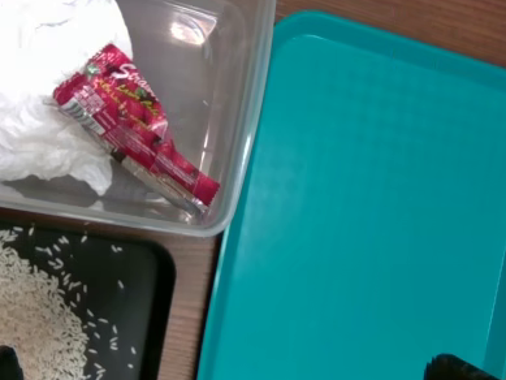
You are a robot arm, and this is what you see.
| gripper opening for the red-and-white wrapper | 4.6 cm |
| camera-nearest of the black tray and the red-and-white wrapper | the red-and-white wrapper |
